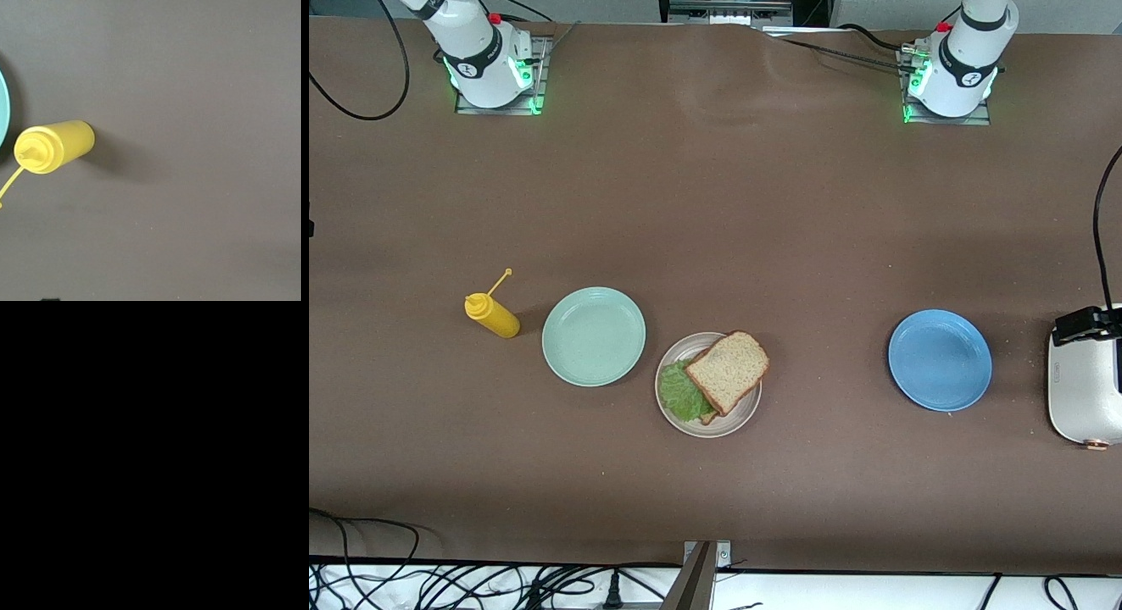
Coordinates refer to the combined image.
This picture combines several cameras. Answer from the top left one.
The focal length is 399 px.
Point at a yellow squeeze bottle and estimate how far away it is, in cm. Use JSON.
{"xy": [54, 146], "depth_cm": 39.7}
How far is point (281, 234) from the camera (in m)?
0.56
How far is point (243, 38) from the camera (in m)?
0.51
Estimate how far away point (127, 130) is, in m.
0.53
